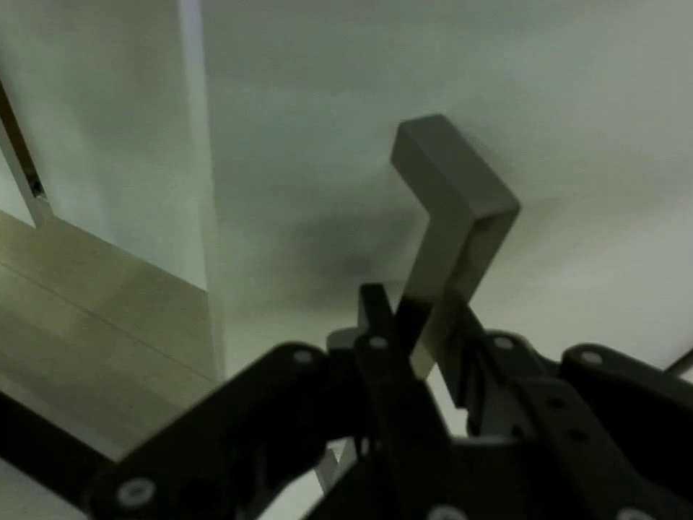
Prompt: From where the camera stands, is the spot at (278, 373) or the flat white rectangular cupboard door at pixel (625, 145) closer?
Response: The spot at (278, 373), I think.

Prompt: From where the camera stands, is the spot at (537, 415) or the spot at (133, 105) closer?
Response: The spot at (537, 415), I think.

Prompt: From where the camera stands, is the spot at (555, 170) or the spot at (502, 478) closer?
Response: The spot at (502, 478), I think.

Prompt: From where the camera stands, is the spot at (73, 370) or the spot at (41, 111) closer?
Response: The spot at (41, 111), I think.

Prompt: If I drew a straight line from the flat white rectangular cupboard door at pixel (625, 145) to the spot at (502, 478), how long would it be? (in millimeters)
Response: Estimated: 117 mm.

